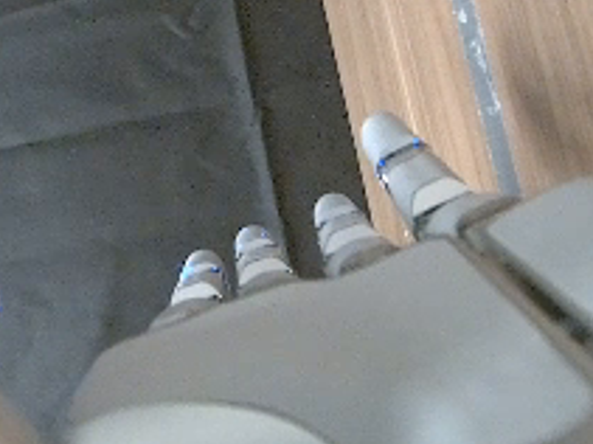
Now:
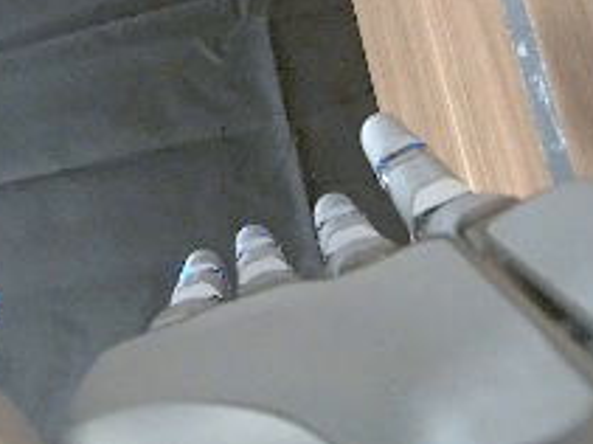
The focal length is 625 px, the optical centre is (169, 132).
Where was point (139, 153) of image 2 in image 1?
[104, 126]
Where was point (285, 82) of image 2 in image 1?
[250, 58]
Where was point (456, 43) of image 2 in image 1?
[407, 13]
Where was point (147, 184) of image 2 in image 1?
[112, 157]
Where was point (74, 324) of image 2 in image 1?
[38, 296]
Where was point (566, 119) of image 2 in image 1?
[500, 82]
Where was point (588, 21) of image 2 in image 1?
out of view
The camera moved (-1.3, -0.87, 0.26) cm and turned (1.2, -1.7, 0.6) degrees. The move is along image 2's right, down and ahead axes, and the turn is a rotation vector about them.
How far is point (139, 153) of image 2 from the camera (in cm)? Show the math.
In image 1: (104, 126)
Lens distortion: small
With the camera's turn undone = (104, 126) rotated by (-1.2, 1.7, -0.6) degrees = (123, 140)
Shift in x = 123 - 139 = -16 px
Pixels from centre = 123 - 169 = -46 px
Depth = (focal length * move right - pixels from centre * move ahead) / shift = (625 * (-1.3) - (-46) * 0.26) / (-16) = (-812.5 - (-11.96)) / (-16) = -800.54 / (-16) = 50.0 cm
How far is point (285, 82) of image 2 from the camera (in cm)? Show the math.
In image 1: (250, 58)
Lens distortion: small, but non-square pixels can throw off triangulation
Estimated depth ~ 48.7 cm
